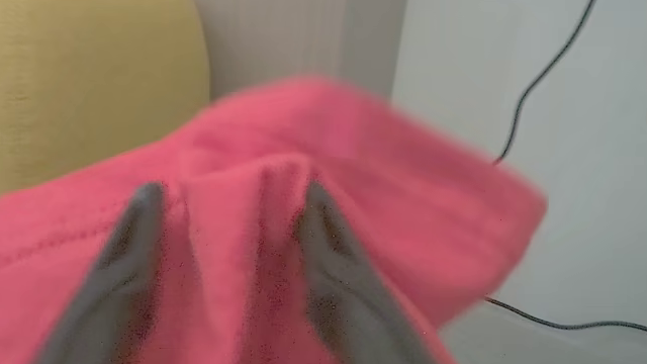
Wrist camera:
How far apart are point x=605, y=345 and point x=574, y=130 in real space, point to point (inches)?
12.8 in

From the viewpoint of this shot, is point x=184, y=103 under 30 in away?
Yes

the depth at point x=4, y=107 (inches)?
15.1 in

